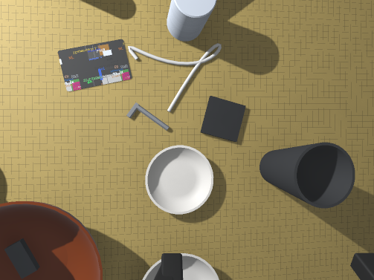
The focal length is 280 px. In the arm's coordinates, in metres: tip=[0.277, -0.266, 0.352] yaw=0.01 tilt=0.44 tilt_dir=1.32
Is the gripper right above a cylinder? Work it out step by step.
Cylinder: at (190, 6)
Where the gripper would land: (174, 176)
Offset right in the picture ≈ 0.008 m
Offset up in the picture ≈ 0.197 m
Picture right, in the arm's axes = (cos(yaw), sin(yaw)) = (cos(0.01), sin(0.01)) = (1.000, 0.010)
Picture up, in the arm's axes = (-sin(yaw), cos(yaw)) = (-0.010, 1.000)
Move = offset right × picture right + offset up × picture up = 0.008 × (1.000, 0.010) + 0.197 × (-0.010, 1.000) = (0.006, 0.197) m
New position = tip + move = (0.277, -0.266) + (0.006, 0.197) = (0.283, -0.069) m
Distance to move = √(0.006² + 0.197²) = 0.197 m
Lined up (within 0.02 m)? 0.197 ≥ 0.02, so no
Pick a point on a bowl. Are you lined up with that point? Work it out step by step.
Bowl: at (179, 179)
Where the gripper would land: (174, 176)
Offset right in the picture ≈ 0.006 m
Offset up in the picture ≈ -0.004 m
Picture right, in the arm's axes = (cos(yaw), sin(yaw)) = (cos(0.01), sin(0.01)) = (1.000, 0.010)
Picture up, in the arm's axes = (-sin(yaw), cos(yaw)) = (-0.010, 1.000)
Move = offset right × picture right + offset up × picture up = 0.006 × (1.000, 0.010) + (-0.004) × (-0.010, 1.000) = (0.006, -0.004) m
New position = tip + move = (0.277, -0.266) + (0.006, -0.004) = (0.283, -0.270) m
Distance to move = √(0.006² + (-0.004)²) = 0.007 m
Lined up (within 0.02 m)? 0.007 < 0.02, so yes
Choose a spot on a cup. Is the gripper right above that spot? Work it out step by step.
Cup: at (315, 173)
Where the gripper would land: (174, 176)
Offset right in the picture ≈ 0.170 m
Offset up in the picture ≈ 0.008 m
Picture right, in the arm's axes = (cos(yaw), sin(yaw)) = (cos(0.01), sin(0.01)) = (1.000, 0.010)
Picture up, in the arm's axes = (-sin(yaw), cos(yaw)) = (-0.010, 1.000)
Move = offset right × picture right + offset up × picture up = 0.170 × (1.000, 0.010) + 0.008 × (-0.010, 1.000) = (0.170, 0.010) m
New position = tip + move = (0.277, -0.266) + (0.170, 0.010) = (0.447, -0.256) m
Distance to move = √(0.170² + 0.010²) = 0.170 m
Lined up (within 0.02 m)? 0.170 ≥ 0.02, so no
